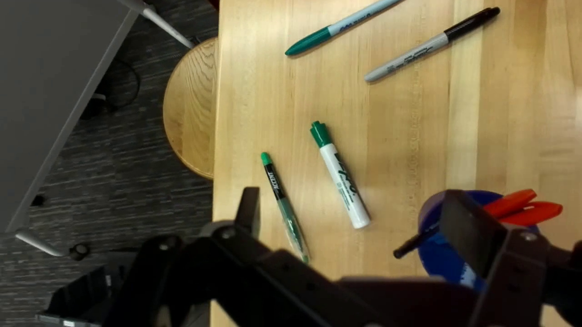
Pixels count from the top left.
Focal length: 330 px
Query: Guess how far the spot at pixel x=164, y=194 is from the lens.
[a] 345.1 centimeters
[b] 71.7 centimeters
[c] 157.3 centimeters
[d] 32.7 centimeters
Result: [c] 157.3 centimeters
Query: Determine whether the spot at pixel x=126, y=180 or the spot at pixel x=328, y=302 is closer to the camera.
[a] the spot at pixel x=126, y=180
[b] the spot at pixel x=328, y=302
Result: [b] the spot at pixel x=328, y=302
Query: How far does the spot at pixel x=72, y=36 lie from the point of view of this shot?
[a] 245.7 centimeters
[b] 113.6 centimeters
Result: [b] 113.6 centimeters
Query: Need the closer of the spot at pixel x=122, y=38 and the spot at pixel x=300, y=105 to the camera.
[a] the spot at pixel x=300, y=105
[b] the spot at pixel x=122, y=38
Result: [a] the spot at pixel x=300, y=105
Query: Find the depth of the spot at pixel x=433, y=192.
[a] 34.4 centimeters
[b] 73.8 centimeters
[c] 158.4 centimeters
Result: [a] 34.4 centimeters
